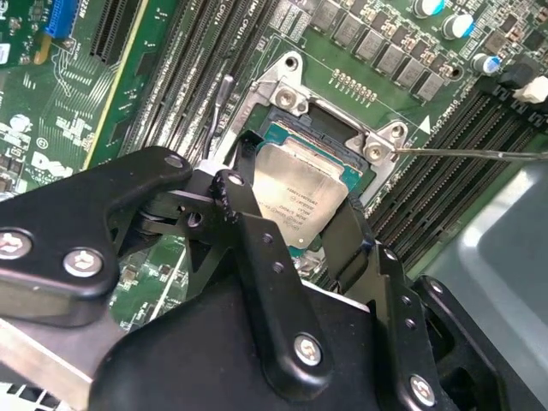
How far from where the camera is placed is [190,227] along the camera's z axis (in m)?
0.107

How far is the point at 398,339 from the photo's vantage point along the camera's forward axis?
0.079m

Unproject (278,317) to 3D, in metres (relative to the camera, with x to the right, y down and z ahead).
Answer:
(0.001, 0.022, 0.067)

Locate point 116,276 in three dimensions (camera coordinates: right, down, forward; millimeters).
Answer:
(-30, 14, 65)

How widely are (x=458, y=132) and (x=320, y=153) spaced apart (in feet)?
0.216

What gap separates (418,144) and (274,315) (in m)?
0.124

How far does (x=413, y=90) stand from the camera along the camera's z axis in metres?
0.146

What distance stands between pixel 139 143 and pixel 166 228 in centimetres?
6.9

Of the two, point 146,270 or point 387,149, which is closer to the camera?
point 387,149

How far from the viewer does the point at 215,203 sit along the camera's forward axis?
10.6cm

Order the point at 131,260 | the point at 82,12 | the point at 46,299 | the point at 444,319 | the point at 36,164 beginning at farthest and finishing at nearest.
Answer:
the point at 131,260, the point at 36,164, the point at 82,12, the point at 444,319, the point at 46,299

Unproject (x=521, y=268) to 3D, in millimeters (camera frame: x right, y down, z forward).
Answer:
(107, 28, 145)

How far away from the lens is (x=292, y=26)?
136 millimetres

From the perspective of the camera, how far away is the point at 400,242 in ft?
0.589

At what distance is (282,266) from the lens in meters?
0.081

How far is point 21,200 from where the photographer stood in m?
0.067

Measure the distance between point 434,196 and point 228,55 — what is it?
11.8cm

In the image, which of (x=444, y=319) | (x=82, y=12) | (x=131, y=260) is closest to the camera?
(x=444, y=319)

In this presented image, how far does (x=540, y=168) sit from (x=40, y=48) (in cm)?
22.2

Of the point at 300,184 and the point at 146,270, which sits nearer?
the point at 300,184

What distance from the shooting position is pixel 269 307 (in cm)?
6.8

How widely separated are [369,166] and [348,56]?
0.050 m

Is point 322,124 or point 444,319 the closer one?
point 444,319
